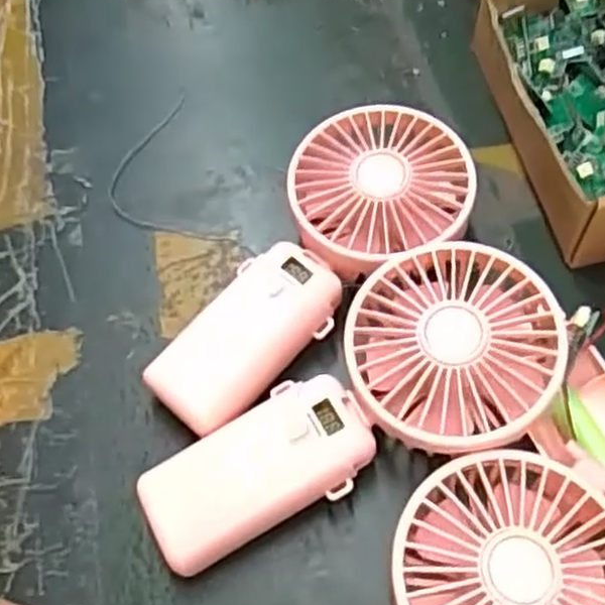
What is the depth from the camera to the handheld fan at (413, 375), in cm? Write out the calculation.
Edges: (139, 484), (561, 309)
Actual size parallel to the image plane ≈ 18.8 cm
Apparent size = √((561 − 139)² + (484 − 309)²) = 457 px
Focal length ≈ 770 px
Distance from the camera = focal length × actual size ÷ apparent size = 770 × 18.8 ÷ 457 = 31.7 cm
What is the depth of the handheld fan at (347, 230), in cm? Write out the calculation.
Edges: (142, 380), (453, 129)
Actual size parallel to the image plane ≈ 18.7 cm
Apparent size = √((453 − 142)² + (380 − 129)²) = 400 px
Distance from the camera = focal length × actual size ÷ apparent size = 770 × 18.7 ÷ 400 = 36.0 cm
